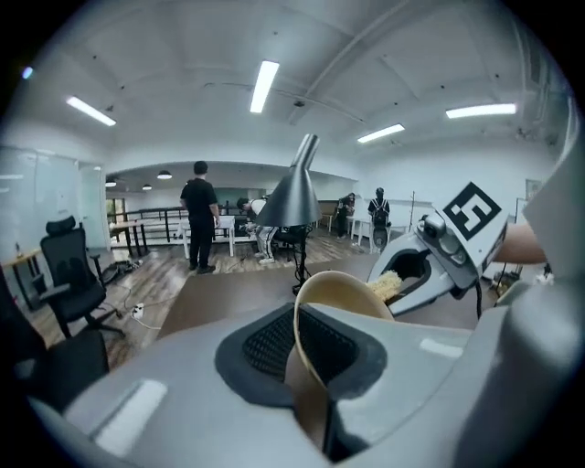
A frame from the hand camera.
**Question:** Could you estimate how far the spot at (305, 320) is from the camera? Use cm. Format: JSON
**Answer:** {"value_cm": 9.4}

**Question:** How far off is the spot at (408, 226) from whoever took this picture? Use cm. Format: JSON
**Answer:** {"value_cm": 289.4}

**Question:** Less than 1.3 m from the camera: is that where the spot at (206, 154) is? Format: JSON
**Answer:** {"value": false}

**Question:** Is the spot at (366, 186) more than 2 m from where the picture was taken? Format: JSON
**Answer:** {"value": true}

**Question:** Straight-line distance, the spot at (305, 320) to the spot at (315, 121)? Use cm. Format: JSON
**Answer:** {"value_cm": 410.3}

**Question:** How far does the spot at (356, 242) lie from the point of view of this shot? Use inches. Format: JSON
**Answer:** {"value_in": 153.1}

